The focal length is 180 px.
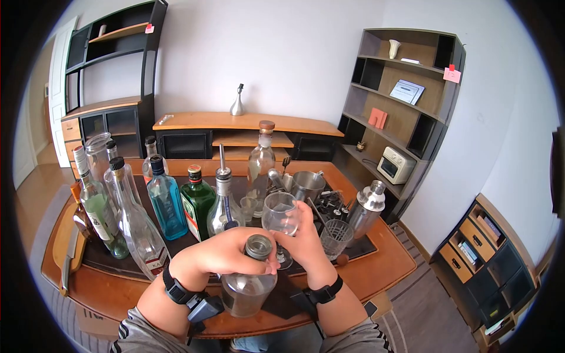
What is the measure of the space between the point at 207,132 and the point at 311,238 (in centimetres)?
133.5

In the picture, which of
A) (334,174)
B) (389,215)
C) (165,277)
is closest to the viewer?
(165,277)

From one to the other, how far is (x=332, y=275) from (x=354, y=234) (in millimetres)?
207

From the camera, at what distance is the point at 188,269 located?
0.196 metres

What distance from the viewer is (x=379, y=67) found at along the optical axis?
5.401 feet

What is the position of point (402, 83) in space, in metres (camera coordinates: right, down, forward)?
(1.205, -0.944, 1.476)

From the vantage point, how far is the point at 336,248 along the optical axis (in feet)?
1.451

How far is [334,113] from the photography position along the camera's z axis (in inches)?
78.76

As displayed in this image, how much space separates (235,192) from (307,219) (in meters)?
0.419

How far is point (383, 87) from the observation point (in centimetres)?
170.3

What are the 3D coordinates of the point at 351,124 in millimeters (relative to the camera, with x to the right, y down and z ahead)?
(752, -577, 2066)

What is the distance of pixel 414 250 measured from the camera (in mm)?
1445

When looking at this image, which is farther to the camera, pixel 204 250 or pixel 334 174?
pixel 334 174

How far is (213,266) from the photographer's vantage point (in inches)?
7.79

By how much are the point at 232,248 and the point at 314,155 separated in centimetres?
174.5

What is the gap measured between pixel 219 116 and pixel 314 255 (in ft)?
5.251

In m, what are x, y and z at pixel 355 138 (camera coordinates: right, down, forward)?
(0.826, -0.421, 2.130)

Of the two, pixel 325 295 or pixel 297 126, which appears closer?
pixel 325 295

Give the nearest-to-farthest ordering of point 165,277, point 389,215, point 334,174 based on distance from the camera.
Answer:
point 165,277, point 334,174, point 389,215

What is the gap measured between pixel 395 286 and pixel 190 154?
2.059 m

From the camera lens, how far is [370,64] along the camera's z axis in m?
1.643

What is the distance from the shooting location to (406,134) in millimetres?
1712
